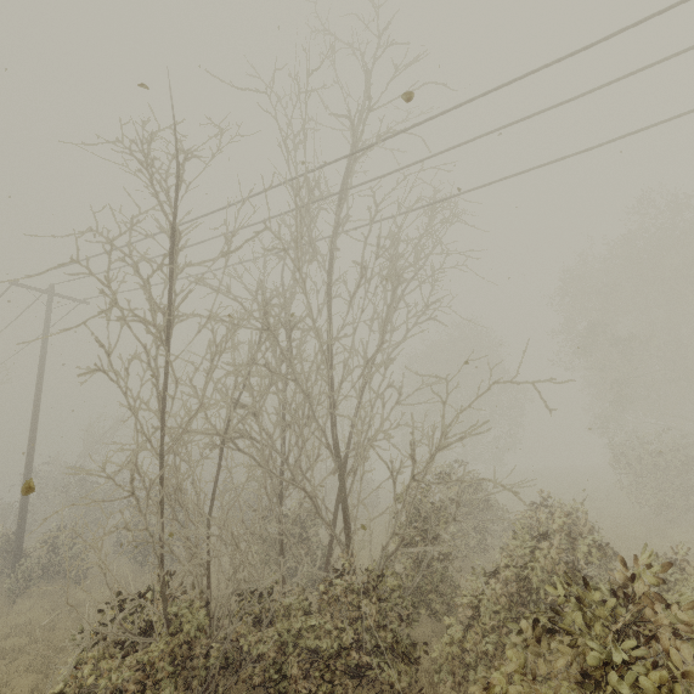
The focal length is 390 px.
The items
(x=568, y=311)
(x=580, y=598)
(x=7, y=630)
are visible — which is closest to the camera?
(x=580, y=598)

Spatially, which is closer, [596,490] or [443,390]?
[596,490]

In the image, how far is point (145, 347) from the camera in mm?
6303

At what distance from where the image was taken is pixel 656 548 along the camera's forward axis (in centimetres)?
1328

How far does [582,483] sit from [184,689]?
31.4 m

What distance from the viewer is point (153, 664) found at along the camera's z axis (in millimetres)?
5651

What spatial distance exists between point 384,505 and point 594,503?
13035 mm

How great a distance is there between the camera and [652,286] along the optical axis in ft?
74.1

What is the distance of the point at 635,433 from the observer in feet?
75.5

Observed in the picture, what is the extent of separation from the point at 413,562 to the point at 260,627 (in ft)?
11.2

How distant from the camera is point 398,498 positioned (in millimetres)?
8415

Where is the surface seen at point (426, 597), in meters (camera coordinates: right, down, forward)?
(1.82, 5.75, 8.66)

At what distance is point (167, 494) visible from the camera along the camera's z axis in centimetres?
712

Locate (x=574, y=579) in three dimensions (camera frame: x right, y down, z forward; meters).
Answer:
(3.73, 3.82, 6.16)

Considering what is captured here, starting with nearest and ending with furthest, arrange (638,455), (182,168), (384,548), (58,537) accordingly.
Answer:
(182,168)
(384,548)
(58,537)
(638,455)

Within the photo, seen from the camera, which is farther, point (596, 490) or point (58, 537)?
point (596, 490)

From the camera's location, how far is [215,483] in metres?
7.44

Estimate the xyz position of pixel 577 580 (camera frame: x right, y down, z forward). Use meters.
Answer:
(3.99, 4.04, 6.48)

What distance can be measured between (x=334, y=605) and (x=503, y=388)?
2960 cm

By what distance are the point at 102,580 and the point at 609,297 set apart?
33.9m

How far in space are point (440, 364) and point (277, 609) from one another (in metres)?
30.3

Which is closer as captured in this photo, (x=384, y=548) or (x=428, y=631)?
(x=384, y=548)
